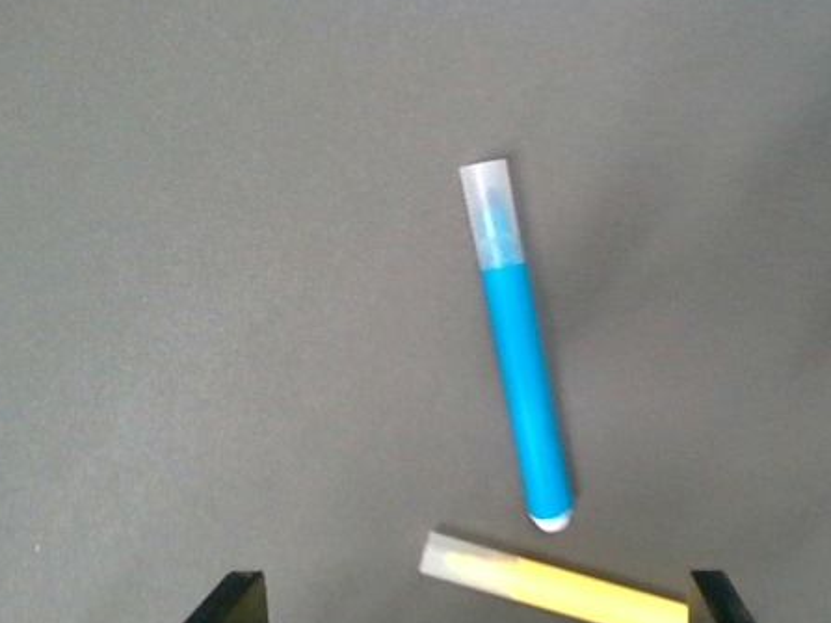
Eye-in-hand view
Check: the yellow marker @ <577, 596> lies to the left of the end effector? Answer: no
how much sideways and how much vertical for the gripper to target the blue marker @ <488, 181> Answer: That's 0.4 centimeters right and 10.4 centimeters up.
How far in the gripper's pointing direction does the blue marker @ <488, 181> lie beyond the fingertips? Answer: Approximately 9.1 centimeters.
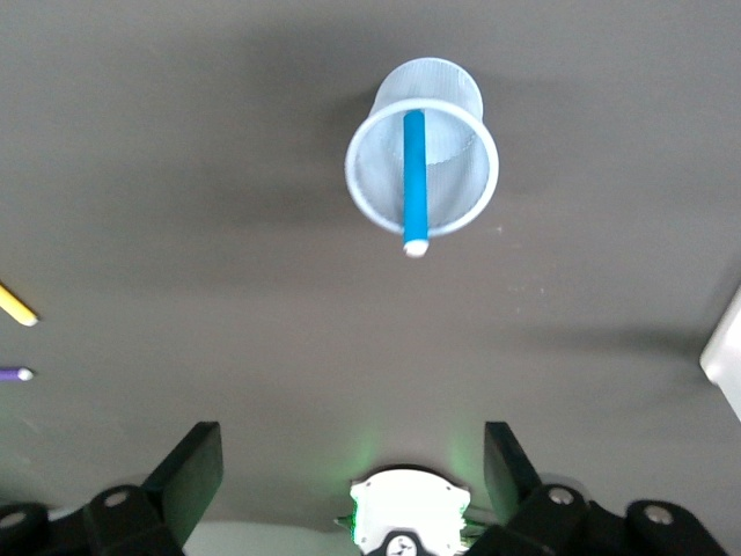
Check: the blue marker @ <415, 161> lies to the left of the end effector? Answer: no
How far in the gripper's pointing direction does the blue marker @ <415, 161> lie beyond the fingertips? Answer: Approximately 13.8 centimeters.
